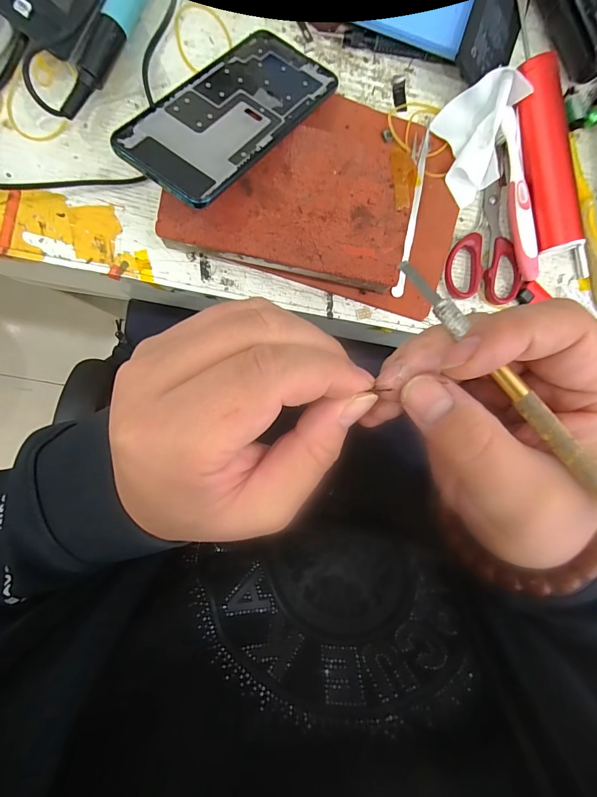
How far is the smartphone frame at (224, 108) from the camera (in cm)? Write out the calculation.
Endpoints: (149, 179), (295, 48)
Actual size ≈ 13.4 cm
Size in pixels = √((295 - 149)² + (179 - 48)²) = 196 px
Focal length ≈ 360 px
Distance from the camera = focal length · actual size / size in pixels = 360 · 13.4 / 196 = 24.6 cm
